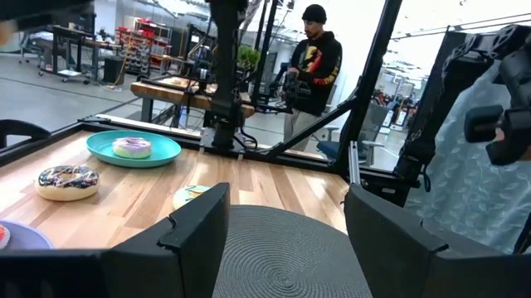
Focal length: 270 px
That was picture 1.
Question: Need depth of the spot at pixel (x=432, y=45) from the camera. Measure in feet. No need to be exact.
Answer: Depth: 11 ft.

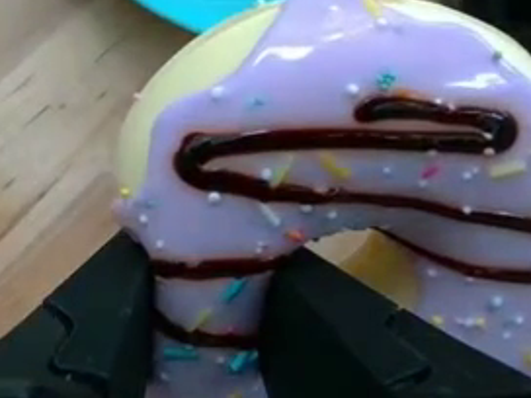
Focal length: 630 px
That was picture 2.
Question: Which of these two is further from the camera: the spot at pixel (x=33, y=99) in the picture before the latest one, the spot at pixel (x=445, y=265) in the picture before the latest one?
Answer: I think the spot at pixel (x=33, y=99) in the picture before the latest one.

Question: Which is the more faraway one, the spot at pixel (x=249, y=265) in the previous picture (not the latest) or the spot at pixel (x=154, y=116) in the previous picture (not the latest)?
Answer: That's the spot at pixel (x=154, y=116) in the previous picture (not the latest).

